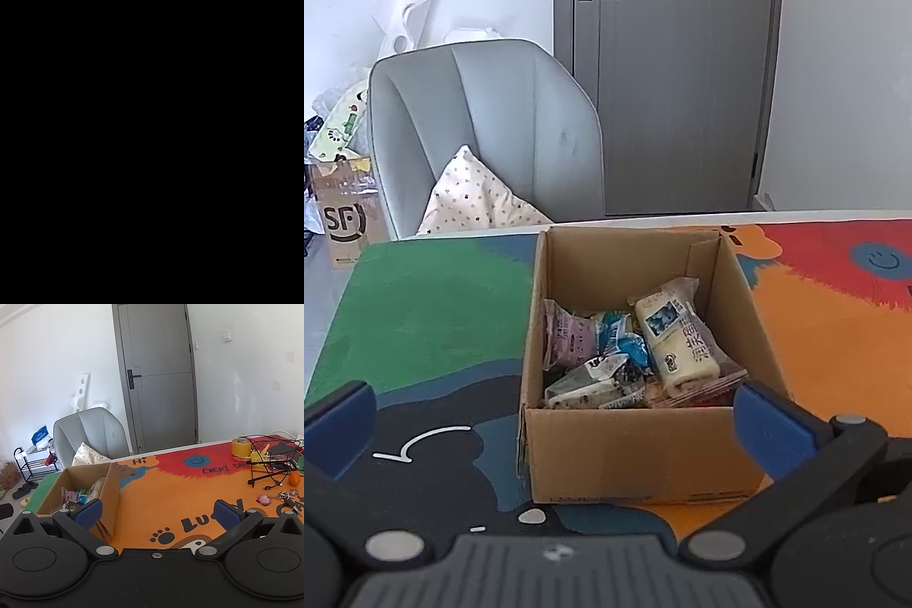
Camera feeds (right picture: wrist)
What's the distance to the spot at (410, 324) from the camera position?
Approx. 48.9 cm.
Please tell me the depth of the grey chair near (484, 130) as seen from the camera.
Approx. 97.5 cm.
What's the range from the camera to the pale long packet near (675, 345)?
Approx. 38.5 cm.
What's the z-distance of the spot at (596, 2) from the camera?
Approx. 171.3 cm.
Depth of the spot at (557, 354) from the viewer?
Approx. 39.7 cm.
